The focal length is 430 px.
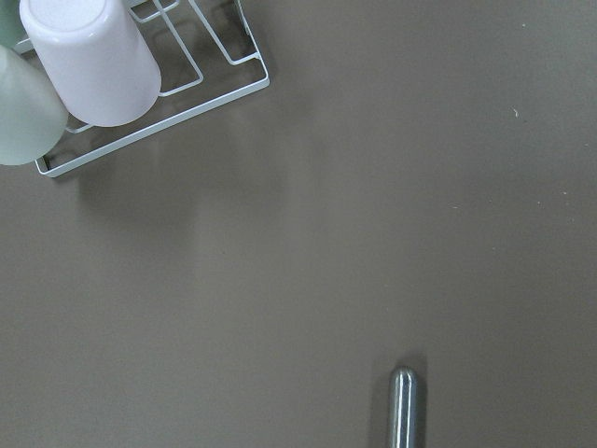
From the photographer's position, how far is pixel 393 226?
392 millimetres

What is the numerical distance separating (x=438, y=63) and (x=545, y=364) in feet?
0.94

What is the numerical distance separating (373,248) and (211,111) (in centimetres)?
19.8

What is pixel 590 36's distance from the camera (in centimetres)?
40.4

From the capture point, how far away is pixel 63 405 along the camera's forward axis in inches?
15.17

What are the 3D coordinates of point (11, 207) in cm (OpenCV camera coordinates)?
(-27.0, -1.8, 40.6)

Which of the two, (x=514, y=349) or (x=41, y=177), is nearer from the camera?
(x=514, y=349)

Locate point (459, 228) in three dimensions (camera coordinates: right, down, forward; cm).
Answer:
(14.4, 0.1, 39.0)

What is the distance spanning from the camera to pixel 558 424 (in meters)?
0.37

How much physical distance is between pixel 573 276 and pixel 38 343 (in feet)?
1.58

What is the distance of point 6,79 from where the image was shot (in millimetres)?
278

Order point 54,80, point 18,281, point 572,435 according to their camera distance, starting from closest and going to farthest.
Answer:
point 54,80
point 572,435
point 18,281

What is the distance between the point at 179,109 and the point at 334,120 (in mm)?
146

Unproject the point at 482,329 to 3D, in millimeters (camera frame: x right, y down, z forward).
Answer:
(161, 90, 380)

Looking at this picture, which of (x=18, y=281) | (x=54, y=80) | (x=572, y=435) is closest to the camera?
(x=54, y=80)

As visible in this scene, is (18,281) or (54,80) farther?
(18,281)

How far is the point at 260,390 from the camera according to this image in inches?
14.99

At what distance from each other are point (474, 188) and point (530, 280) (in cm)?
9.5

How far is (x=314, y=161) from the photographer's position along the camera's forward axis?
0.40 metres

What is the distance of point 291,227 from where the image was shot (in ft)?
1.30

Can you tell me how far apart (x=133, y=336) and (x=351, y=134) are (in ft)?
0.88

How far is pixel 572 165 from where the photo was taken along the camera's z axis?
15.43 inches

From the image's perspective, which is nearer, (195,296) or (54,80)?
(54,80)
